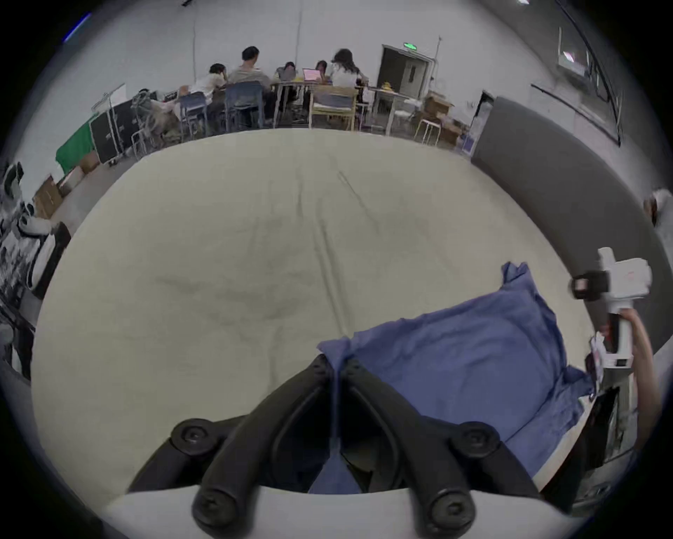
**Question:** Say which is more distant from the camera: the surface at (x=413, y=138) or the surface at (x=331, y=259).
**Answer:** the surface at (x=413, y=138)

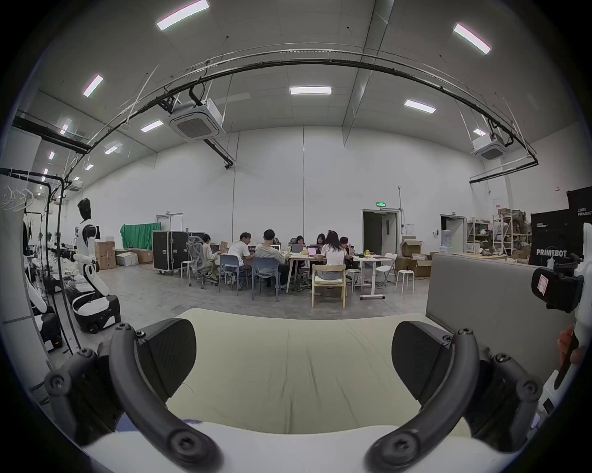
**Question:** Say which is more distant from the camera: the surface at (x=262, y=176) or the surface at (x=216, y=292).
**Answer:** the surface at (x=262, y=176)

